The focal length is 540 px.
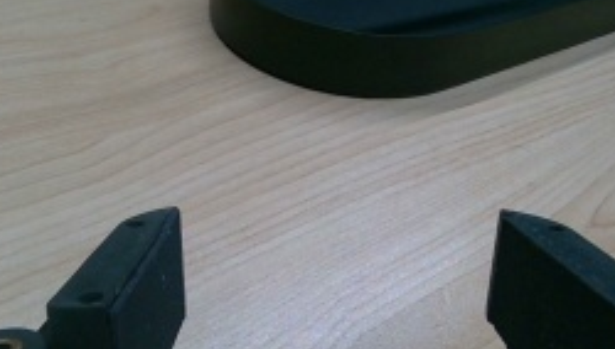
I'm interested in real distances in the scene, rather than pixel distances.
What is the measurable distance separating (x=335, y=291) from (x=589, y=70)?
8.31 inches

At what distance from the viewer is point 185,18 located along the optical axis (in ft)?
0.938

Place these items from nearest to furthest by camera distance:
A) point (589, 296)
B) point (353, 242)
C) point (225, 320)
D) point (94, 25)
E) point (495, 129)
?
point (589, 296) → point (225, 320) → point (353, 242) → point (495, 129) → point (94, 25)

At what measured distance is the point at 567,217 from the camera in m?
0.203

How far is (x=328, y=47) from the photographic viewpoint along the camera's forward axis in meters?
0.233

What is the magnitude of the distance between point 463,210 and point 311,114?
7.7 cm

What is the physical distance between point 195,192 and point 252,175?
0.074 feet

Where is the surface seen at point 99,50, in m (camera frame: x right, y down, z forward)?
(-0.098, -0.058, 0.254)

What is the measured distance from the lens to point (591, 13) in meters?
0.300

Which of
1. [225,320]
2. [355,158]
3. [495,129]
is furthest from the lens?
[495,129]

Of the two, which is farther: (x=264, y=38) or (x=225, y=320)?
(x=264, y=38)

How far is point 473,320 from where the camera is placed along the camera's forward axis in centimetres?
16.3

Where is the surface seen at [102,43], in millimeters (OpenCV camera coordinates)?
(-99, -63, 259)

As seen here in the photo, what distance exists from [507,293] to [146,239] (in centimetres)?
6.4

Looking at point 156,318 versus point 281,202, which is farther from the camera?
point 281,202

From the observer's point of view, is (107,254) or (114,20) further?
(114,20)

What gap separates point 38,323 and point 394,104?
171mm

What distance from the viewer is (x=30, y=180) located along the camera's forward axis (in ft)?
0.609

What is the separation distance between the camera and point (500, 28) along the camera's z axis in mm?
255

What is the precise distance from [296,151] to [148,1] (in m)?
0.143

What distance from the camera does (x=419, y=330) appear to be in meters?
0.159

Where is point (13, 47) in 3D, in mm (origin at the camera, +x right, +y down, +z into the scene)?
(-136, -59, 247)

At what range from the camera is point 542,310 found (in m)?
0.085
